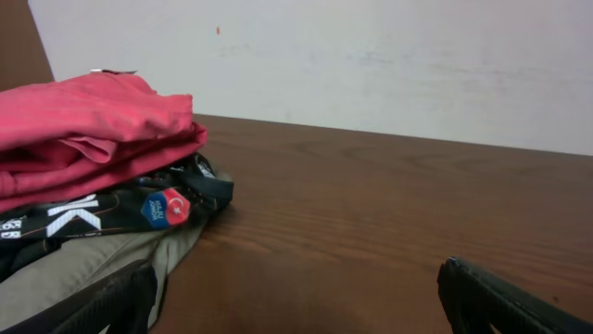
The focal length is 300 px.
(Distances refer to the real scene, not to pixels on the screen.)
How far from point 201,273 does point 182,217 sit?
0.209 feet

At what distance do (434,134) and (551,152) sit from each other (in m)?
0.239

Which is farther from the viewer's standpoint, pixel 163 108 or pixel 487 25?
pixel 487 25

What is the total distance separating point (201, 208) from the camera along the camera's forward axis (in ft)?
0.943

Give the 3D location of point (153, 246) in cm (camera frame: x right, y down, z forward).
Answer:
(-13.6, 7.3, 27.7)

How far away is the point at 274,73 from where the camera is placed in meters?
0.567

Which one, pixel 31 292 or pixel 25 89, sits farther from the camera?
pixel 25 89

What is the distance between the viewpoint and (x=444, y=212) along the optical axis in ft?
1.331

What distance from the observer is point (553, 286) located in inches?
12.37

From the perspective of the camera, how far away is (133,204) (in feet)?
0.835

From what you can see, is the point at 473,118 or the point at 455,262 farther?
the point at 473,118

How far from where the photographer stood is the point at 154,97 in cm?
27.5

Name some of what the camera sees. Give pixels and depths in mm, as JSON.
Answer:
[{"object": "olive-khaki garment", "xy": [75, 270], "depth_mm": 213}]

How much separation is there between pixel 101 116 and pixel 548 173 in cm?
65.7

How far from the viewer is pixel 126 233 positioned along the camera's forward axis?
0.251m

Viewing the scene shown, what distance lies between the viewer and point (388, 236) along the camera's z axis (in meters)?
0.359

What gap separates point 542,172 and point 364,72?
35.8 centimetres

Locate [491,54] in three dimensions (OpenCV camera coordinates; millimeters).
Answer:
(330, -194, 511)
